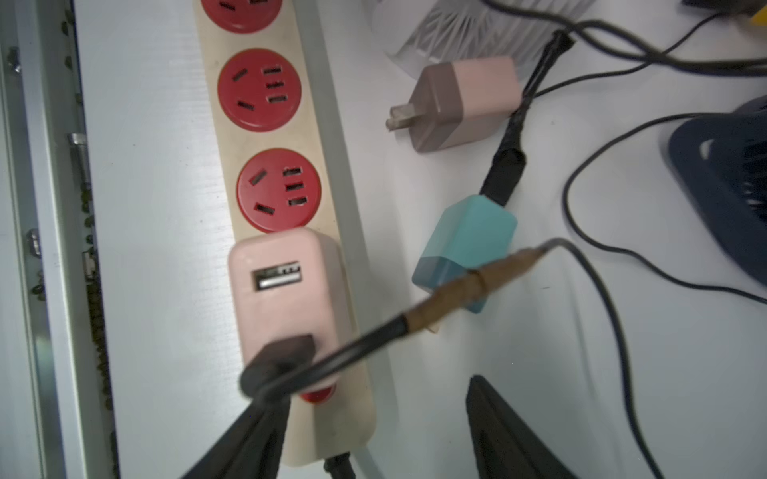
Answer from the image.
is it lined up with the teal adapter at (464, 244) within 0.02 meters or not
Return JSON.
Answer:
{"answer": false}
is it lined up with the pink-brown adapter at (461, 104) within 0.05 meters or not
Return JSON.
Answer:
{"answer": false}
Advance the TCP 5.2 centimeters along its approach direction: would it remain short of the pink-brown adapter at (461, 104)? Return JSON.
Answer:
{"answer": true}
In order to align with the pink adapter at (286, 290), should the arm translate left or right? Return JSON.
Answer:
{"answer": "left"}
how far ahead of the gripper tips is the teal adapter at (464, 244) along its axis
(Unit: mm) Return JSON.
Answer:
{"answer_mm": 43}
